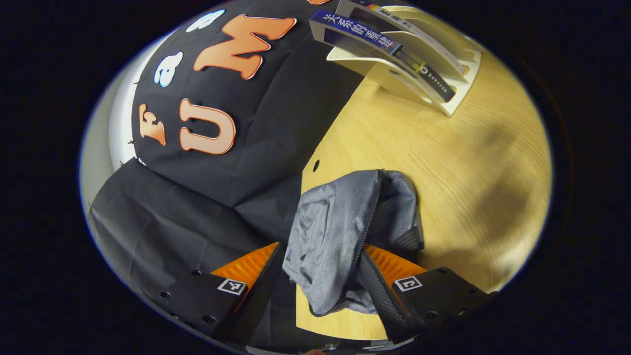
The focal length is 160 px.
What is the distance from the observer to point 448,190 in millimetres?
139

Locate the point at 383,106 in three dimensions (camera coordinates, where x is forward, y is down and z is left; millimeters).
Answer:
(324, -208, -172)

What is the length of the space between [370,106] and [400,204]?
35.1 cm

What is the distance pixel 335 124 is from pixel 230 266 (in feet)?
2.089

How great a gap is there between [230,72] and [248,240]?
3.284ft

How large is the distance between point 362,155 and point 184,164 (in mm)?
982

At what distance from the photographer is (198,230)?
727mm

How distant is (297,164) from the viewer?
797 mm

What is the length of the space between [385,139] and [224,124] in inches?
25.20

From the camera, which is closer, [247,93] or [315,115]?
[247,93]

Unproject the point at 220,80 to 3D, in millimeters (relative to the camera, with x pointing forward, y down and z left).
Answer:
(420, -452, 374)

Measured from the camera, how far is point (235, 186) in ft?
2.826

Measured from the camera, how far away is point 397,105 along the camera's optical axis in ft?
0.900

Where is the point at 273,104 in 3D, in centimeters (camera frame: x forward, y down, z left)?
(54.8, -34.4, 16.0)

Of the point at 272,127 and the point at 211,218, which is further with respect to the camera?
the point at 211,218

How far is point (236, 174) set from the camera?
80.5 cm

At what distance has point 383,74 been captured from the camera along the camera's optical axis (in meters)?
0.168

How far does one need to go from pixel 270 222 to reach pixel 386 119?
36.45 inches

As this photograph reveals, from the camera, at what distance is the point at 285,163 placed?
30.87 inches

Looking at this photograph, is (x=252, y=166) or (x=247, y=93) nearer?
(x=247, y=93)

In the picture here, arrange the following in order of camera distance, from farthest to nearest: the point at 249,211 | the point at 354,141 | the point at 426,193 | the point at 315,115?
the point at 249,211
the point at 315,115
the point at 354,141
the point at 426,193

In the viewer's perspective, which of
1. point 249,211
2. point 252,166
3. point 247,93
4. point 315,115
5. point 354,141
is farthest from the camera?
point 249,211

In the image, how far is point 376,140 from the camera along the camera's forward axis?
0.314 metres
